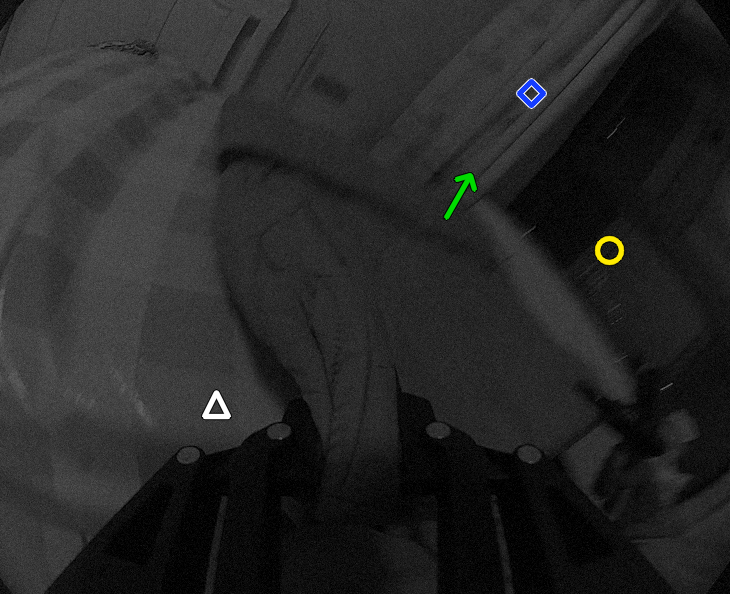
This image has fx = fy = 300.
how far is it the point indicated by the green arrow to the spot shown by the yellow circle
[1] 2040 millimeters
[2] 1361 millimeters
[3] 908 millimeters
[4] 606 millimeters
[3] 908 millimeters
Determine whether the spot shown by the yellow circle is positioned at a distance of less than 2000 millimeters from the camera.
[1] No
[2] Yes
[2] Yes
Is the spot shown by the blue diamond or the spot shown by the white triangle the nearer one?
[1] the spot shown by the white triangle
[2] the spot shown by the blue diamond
[1] the spot shown by the white triangle
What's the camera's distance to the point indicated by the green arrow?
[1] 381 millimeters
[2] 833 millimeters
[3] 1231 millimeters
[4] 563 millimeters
[2] 833 millimeters
